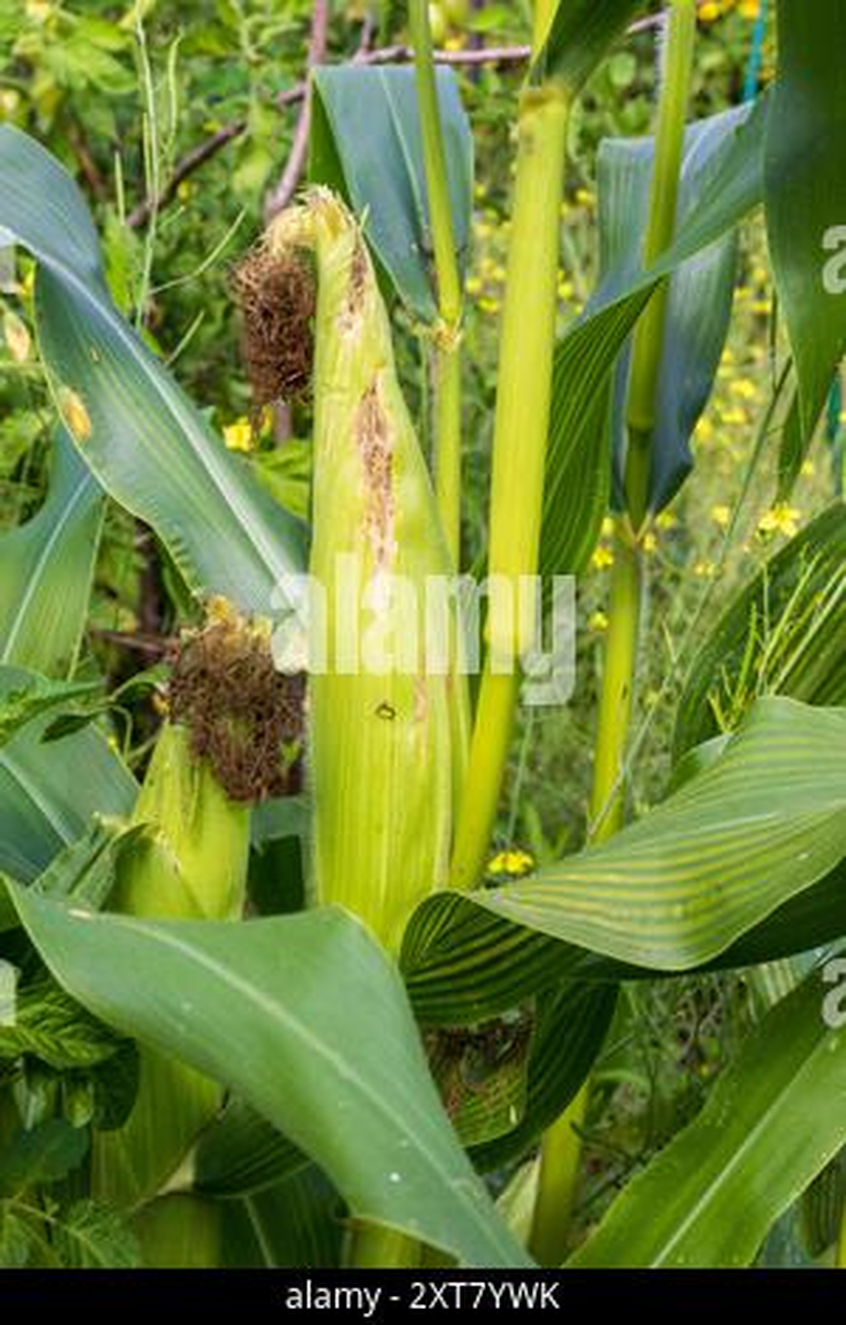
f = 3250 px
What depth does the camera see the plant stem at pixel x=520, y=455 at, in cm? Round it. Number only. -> 101
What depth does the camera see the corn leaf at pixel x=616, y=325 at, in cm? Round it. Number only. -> 107
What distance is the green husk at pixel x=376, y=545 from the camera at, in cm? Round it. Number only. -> 103
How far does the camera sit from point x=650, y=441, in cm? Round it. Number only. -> 119
